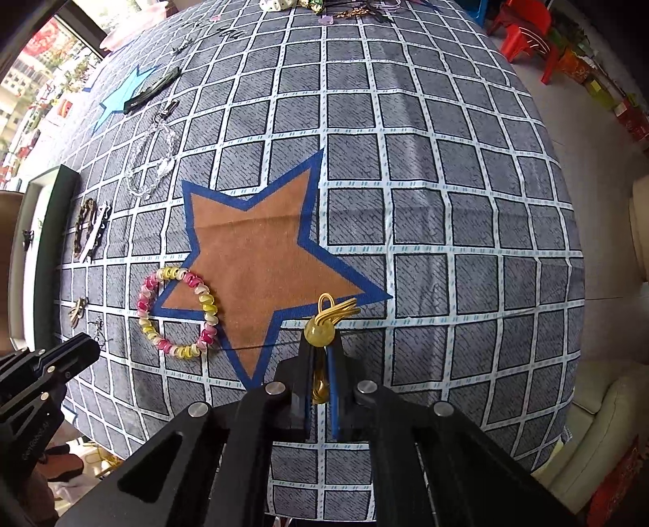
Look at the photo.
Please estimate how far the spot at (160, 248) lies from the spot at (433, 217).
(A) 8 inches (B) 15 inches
A
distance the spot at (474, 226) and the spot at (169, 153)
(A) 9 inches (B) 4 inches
A
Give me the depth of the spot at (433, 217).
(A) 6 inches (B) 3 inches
A
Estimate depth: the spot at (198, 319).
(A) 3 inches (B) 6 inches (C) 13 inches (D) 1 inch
B
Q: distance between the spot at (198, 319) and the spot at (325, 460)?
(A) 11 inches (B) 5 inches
B
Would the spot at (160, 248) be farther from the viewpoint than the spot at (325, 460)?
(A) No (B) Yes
B
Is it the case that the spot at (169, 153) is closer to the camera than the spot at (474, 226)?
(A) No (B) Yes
A
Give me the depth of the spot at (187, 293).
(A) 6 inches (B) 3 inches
A
